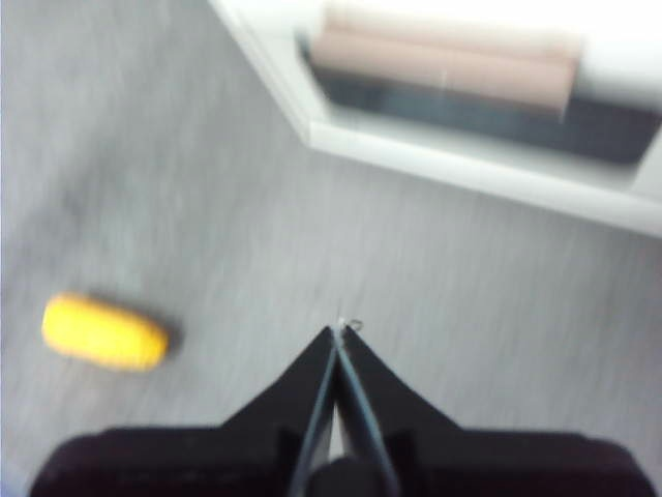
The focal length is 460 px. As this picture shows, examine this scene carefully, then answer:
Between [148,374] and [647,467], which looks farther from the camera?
[148,374]

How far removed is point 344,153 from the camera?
0.445 meters

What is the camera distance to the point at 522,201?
0.385m

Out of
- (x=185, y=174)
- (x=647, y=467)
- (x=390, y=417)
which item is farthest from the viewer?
(x=185, y=174)

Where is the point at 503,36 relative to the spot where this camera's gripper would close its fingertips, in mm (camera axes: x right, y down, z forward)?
(76, -124, 85)

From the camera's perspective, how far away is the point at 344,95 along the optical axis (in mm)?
341

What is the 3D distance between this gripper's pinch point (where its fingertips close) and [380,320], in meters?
0.261

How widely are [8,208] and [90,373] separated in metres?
0.245

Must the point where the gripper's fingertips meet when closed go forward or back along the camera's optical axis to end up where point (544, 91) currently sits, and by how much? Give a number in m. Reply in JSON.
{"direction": "forward", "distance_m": 0.075}

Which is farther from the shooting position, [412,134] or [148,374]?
[148,374]

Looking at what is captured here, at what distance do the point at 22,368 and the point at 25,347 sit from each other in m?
0.021

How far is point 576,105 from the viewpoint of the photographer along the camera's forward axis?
0.254 meters

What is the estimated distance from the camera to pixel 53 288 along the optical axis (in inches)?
19.43

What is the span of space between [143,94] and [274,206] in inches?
9.21

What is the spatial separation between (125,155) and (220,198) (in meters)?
0.140

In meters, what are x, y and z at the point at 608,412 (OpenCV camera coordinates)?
(0.187, 0.115, 0.326)

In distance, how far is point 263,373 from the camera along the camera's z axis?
1.321 ft

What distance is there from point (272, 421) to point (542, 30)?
20.9 centimetres

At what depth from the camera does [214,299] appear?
1.435 ft

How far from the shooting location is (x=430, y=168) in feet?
1.306

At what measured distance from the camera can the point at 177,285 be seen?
453 mm

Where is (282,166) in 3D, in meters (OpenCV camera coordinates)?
(-0.056, -0.080, 0.461)

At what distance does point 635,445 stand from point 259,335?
0.966ft

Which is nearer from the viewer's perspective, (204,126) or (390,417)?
(390,417)

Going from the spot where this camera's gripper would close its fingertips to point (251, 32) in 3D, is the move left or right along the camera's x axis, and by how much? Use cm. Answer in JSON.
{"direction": "left", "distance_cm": 5.7}

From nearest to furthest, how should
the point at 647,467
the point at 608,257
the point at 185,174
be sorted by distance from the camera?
1. the point at 647,467
2. the point at 608,257
3. the point at 185,174

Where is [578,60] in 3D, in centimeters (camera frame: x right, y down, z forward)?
(10.5, -8.2, 20.6)
